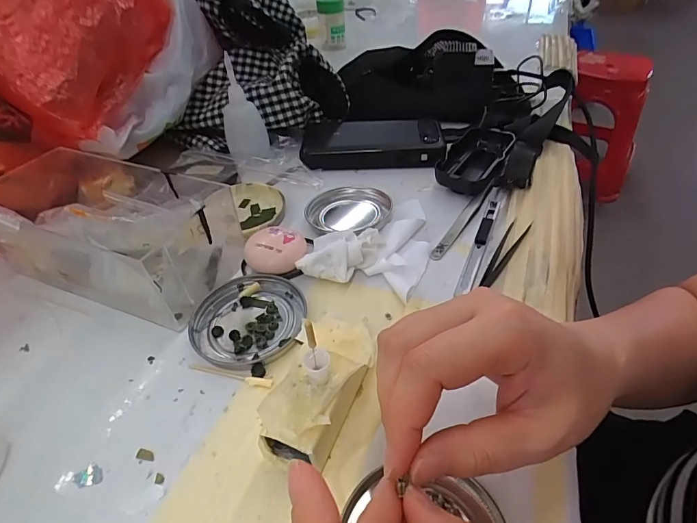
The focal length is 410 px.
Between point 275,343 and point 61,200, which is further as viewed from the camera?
point 61,200

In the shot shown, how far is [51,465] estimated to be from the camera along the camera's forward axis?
237mm

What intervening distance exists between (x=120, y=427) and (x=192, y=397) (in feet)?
0.135

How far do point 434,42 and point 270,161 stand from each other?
0.953ft

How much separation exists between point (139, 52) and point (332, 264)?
11.49 inches

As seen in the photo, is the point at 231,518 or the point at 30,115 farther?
the point at 30,115

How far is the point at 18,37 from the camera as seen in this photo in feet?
1.066

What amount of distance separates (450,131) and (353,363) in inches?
14.48

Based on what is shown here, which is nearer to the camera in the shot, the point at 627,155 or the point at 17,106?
the point at 17,106

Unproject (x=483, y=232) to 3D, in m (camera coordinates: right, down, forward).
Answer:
(0.119, -0.025, 0.346)

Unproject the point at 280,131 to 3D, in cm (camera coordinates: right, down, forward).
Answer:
(-7.8, -15.2, 48.1)

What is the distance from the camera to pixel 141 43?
0.408 metres

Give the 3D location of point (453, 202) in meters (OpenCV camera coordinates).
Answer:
(0.104, -0.057, 0.389)

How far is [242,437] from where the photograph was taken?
23.8 cm

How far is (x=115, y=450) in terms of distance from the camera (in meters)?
0.240

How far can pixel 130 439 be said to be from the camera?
24.4 centimetres

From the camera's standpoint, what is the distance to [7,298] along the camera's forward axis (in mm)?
337

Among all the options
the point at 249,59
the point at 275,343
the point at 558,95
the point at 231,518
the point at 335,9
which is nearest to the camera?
the point at 231,518

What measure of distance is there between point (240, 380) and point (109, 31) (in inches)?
12.18

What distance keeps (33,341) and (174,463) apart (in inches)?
6.09

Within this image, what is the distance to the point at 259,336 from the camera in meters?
0.287

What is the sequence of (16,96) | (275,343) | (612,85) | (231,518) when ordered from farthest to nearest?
1. (612,85)
2. (16,96)
3. (275,343)
4. (231,518)

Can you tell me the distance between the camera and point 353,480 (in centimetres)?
21.6
